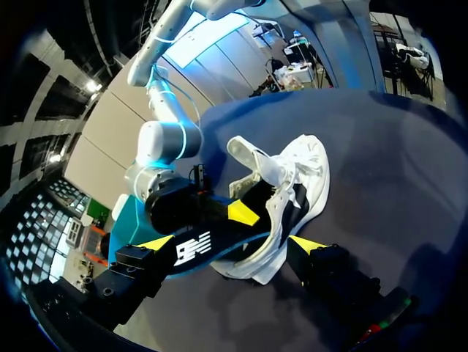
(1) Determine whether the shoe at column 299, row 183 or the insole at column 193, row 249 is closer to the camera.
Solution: the insole
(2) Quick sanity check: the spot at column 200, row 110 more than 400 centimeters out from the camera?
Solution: no
